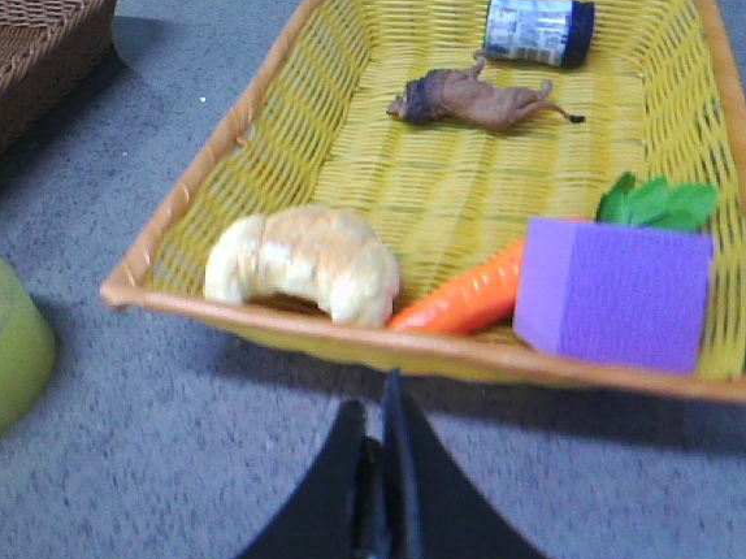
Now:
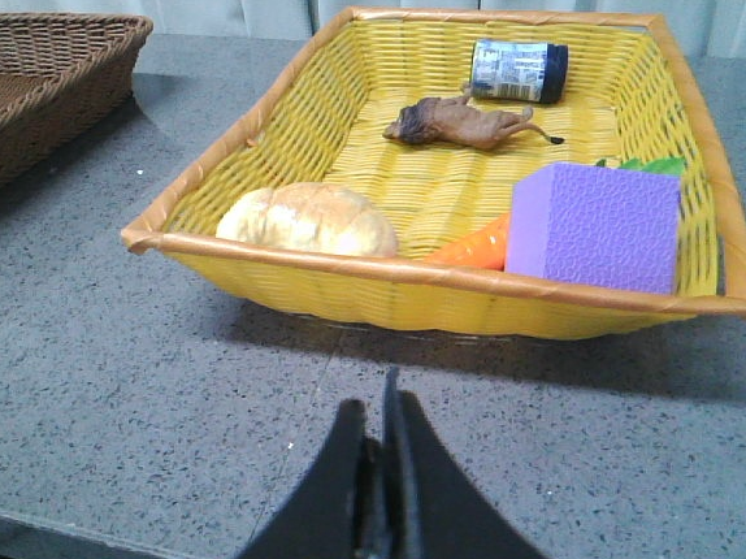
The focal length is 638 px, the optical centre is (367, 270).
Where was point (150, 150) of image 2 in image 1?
[134, 124]
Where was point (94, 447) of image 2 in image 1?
[89, 505]
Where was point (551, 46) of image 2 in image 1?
[576, 3]
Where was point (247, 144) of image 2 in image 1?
[237, 144]
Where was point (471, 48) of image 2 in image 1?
[485, 1]
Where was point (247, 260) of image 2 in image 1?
[238, 323]
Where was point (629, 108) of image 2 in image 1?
[659, 80]
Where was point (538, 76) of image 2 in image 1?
[560, 40]
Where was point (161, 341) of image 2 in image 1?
[154, 375]
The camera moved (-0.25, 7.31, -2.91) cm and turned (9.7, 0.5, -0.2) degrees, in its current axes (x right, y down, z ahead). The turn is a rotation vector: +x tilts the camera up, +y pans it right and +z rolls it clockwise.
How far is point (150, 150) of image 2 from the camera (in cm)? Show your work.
Match in image 1: (134, 124)
Lens distortion: small
With the camera's turn undone = (134, 124) rotated by (-9.7, -0.5, 0.2) degrees = (134, 233)
Shift in y = 233 − 150 = 83 px
Pixels from centre = 233 − 270 = -37 px
Depth = (focal length × move down − pixels from centre × move ahead) ÷ shift = (638 × 7.31 − (-37) × (-2.91)) ÷ 83 = (4663.78 − 107.67) ÷ 83 = 4556.11 ÷ 83 = 54.9 cm
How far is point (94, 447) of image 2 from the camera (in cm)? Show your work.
Match in image 1: (89, 505)
Lens distortion: small
With the camera's turn undone = (89, 505) rotated by (-9.7, -0.5, 0.2) degrees = (58, 637)
Shift in y = 637 − 447 = 190 px
Pixels from centre = 637 − 270 = 367 px
Depth = (focal length × move down − pixels from centre × move ahead) ÷ shift = (638 × 7.31 − 367 × (-2.91)) ÷ 190 = (4663.78 − (-1067.97)) ÷ 190 = 5731.75 ÷ 190 = 30.2 cm
